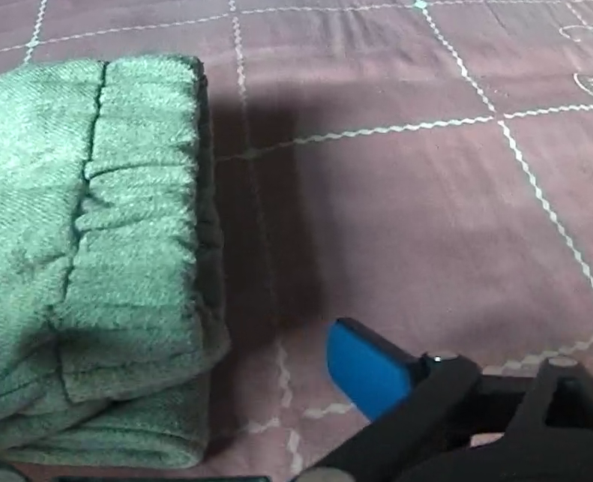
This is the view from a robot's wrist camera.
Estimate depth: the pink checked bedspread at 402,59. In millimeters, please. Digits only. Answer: 327
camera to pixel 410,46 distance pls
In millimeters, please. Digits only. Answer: 338
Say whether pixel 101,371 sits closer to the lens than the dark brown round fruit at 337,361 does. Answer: no dark brown round fruit in this image
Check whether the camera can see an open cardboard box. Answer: nope
